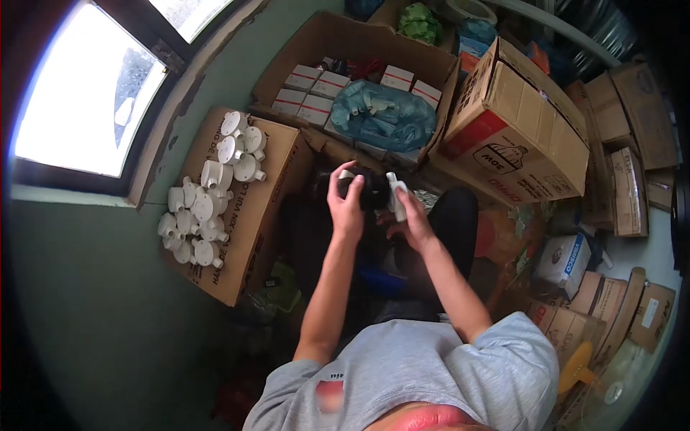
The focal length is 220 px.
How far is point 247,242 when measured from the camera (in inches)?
19.12

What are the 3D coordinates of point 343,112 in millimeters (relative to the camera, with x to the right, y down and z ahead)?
(-28, -370, 711)

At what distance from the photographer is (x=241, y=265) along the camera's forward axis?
0.484m

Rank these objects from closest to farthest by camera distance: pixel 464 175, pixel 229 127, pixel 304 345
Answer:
pixel 304 345, pixel 229 127, pixel 464 175

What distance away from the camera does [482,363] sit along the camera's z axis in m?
0.197

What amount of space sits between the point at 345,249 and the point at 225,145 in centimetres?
36.5

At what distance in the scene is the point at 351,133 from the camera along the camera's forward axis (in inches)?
29.34

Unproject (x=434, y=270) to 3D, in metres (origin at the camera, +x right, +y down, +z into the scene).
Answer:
(0.174, 0.107, 0.435)

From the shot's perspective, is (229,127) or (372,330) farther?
(229,127)

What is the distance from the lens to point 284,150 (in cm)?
48.0

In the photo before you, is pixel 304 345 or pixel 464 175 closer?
pixel 304 345

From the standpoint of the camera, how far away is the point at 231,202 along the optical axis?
495mm

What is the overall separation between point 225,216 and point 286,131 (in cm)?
25.9

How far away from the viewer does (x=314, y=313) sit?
415 mm

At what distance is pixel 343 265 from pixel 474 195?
42.5 centimetres

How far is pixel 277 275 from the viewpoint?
1.058 meters

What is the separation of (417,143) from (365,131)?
193 mm

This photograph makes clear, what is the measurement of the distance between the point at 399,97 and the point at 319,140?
1.035ft

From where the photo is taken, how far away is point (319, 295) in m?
0.425

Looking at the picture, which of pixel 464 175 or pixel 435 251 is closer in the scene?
pixel 435 251

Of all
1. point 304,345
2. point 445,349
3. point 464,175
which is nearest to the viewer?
point 445,349

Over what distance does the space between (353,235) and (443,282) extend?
214mm

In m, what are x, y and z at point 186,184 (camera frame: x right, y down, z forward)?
(-0.431, -0.090, 0.456)
